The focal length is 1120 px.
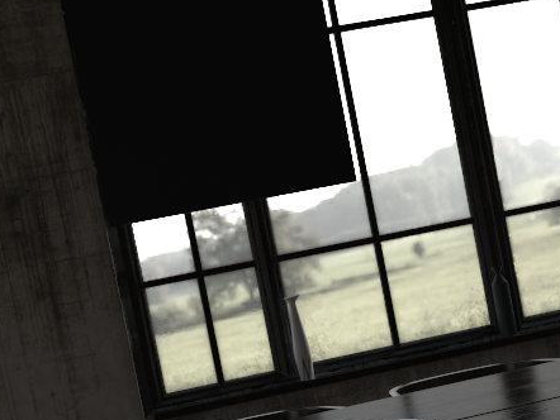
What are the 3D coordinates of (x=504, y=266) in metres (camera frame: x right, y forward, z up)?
(1.11, 5.68, -0.29)

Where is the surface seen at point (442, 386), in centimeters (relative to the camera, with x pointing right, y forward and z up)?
(60, 417, -65)

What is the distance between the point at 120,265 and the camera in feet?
17.2

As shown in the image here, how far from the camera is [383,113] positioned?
565 cm

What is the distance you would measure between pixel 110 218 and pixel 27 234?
0.39m

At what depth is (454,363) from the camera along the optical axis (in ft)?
18.1

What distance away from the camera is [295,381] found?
5.34 meters

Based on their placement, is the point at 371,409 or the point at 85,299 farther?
the point at 85,299

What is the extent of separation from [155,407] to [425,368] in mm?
1323

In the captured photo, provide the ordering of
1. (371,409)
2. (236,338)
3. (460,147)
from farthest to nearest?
(460,147) → (236,338) → (371,409)

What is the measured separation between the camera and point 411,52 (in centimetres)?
571

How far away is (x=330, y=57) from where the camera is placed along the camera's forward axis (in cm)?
552

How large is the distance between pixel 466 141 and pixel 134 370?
1.99m

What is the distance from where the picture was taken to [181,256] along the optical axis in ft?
17.5

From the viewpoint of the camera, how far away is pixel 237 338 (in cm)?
536

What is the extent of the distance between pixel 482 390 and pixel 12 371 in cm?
222

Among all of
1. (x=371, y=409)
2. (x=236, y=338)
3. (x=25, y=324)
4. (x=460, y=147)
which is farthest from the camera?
(x=460, y=147)

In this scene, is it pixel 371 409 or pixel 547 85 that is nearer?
pixel 371 409

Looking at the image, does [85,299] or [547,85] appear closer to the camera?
[85,299]

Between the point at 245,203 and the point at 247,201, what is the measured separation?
0.07 m

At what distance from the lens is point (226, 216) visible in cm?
541

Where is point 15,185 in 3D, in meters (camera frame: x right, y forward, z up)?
(-1.20, 5.09, 0.11)

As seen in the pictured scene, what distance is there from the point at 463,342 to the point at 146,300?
62.3 inches
